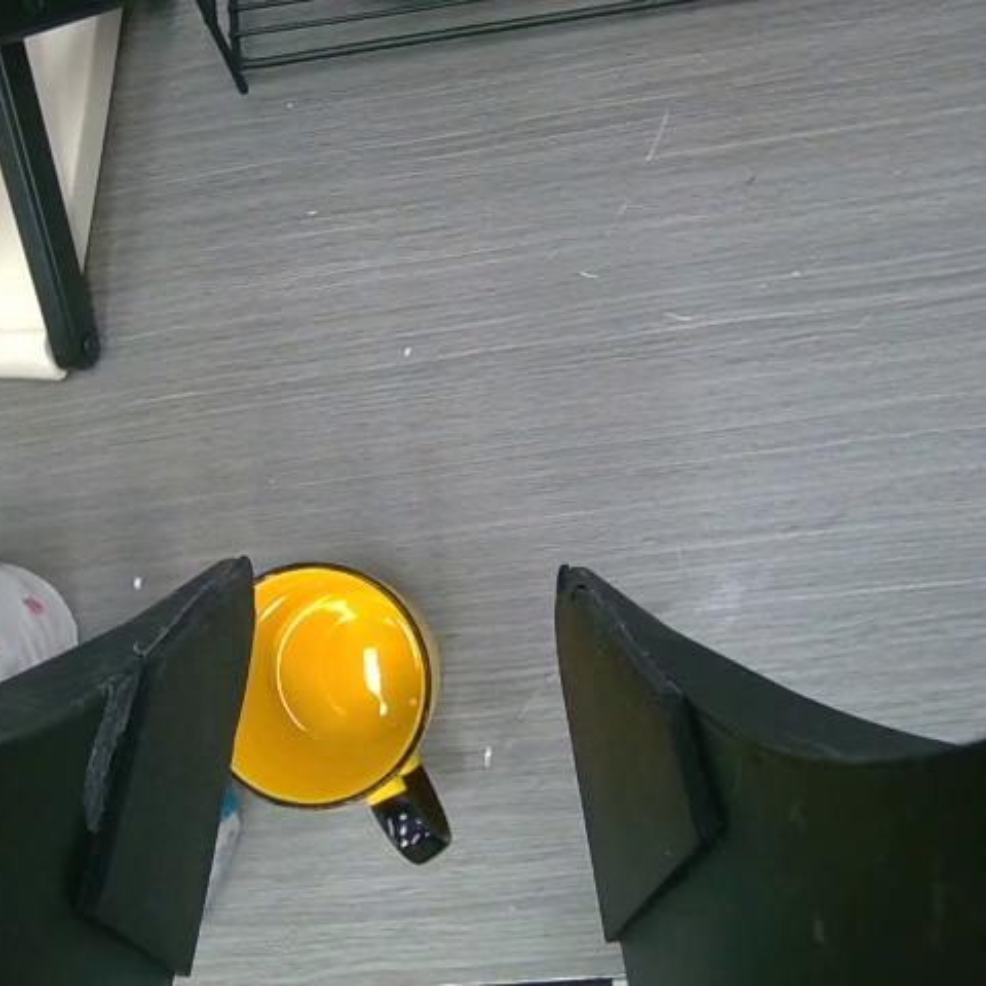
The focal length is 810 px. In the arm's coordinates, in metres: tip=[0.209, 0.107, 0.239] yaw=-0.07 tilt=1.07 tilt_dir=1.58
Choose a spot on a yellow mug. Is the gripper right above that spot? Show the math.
Yellow mug: pixel (342, 689)
Where the gripper would land: (478, 623)
Gap right in the image ≈ -0.060 m
Gap up in the image ≈ -0.030 m
Image right, in the arm's axes = (cos(yaw), sin(yaw)) = (cos(-0.07), sin(-0.07)) = (0.998, -0.070)
Image up, in the arm's axes = (-sin(yaw), cos(yaw)) = (0.070, 0.998)
Move = gap right × image right + gap up × image up = -0.060 × (0.998, -0.070) + (-0.030) × (0.070, 0.998) = (-0.062, -0.026) m
New position = tip + move = (0.209, 0.107) + (-0.062, -0.026) = (0.147, 0.081) m
Length of the move = √((-0.062)² + (-0.026)²) = 0.067 m
Lined up (within 0.02 m)? 0.067 ≥ 0.02, so no
